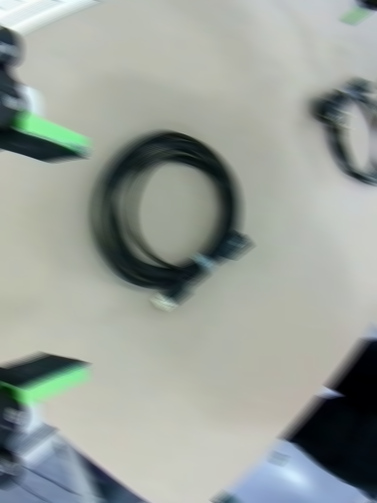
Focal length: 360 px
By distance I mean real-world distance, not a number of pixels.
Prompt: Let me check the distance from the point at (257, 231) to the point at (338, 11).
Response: 44.6 cm.

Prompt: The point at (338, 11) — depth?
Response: 48.4 cm.

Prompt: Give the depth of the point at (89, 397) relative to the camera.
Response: 33.0 cm.

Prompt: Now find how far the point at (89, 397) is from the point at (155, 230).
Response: 18.4 cm.

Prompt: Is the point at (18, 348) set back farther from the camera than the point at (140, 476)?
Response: Nope.

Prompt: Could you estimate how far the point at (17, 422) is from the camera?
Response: 8.5 cm.

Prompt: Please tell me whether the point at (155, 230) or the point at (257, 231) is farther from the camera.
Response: The point at (257, 231).

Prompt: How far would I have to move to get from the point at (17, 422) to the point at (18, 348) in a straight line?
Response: 24.2 cm.

